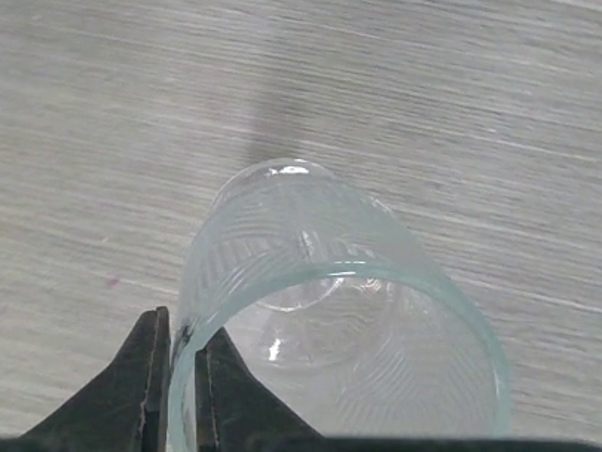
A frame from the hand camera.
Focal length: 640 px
the point at (598, 366) vs the point at (57, 3), which is further away

point at (598, 366)

camera distance: the point at (556, 411) less than the point at (66, 84)? Answer yes or no.

no

Need the farther of the point at (552, 168) and the point at (52, 430) from the camera.

point at (552, 168)

